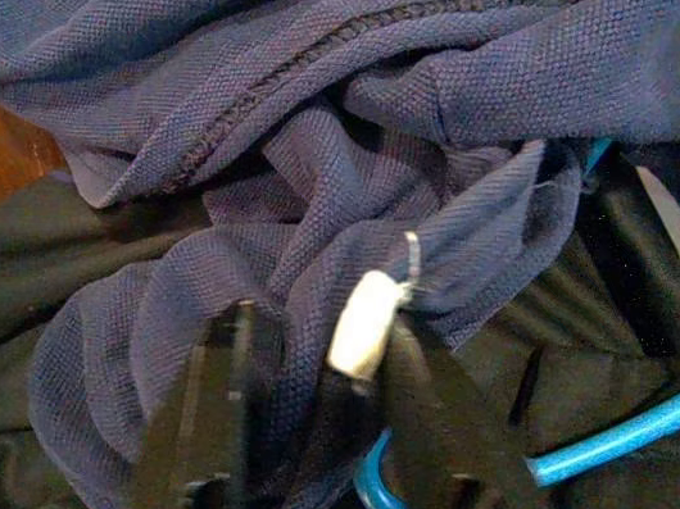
The white label — how long is it?
1.8 cm.
Distance of the white label from the lens?
(1) 15.5 cm (2) 8.7 cm
2
